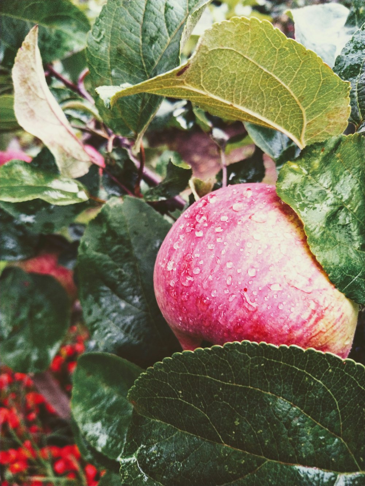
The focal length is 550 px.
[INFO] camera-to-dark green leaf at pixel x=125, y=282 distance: 24.9cm
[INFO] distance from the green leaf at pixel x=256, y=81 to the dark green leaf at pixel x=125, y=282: 11.0cm
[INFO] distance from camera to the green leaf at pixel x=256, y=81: 18.6cm
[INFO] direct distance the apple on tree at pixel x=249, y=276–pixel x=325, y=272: 2.6cm
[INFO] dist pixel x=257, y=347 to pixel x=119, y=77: 12.1cm
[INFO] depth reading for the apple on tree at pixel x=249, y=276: 17.8cm
